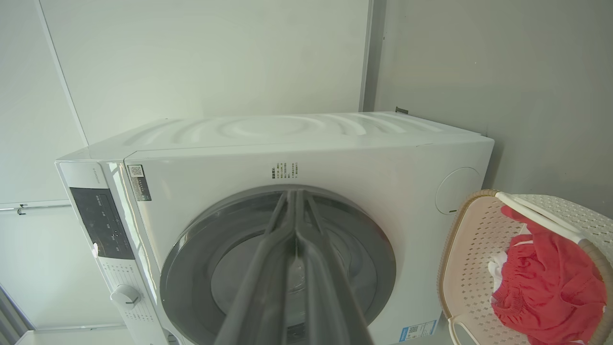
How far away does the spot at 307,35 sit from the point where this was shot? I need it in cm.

Roughly 84.2 cm.

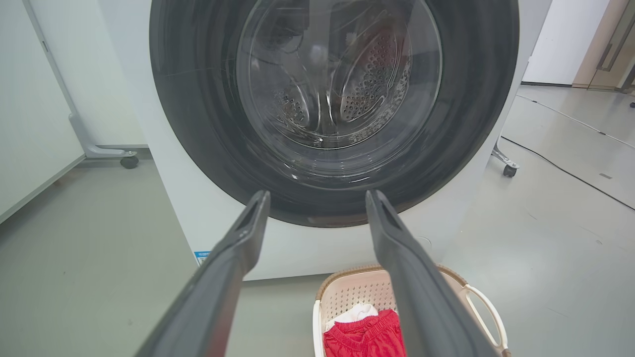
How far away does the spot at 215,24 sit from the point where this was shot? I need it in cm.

Roughly 27.5 cm.

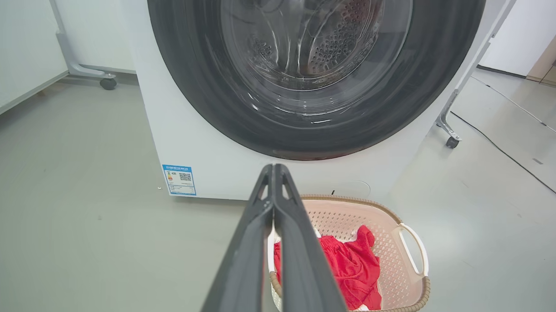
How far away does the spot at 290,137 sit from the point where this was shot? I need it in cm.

Roughly 44.8 cm.

